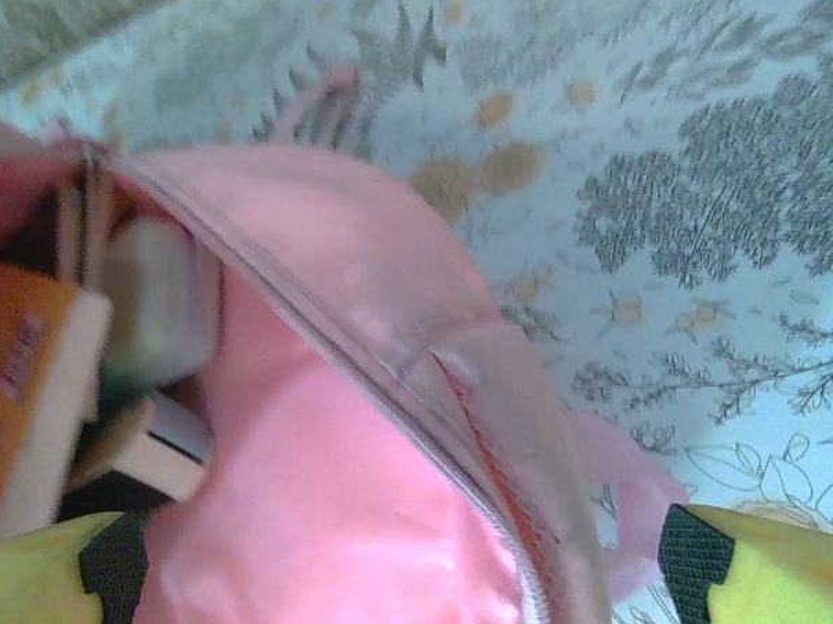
Q: Measured horizontally, which side edge of the photo is a longer distance from the pink strap seen at (641, 494): right or left?
A: left
Q: Would rotating the camera to the right push the pink strap seen at (641, 494) further from the centre of view?
A: no
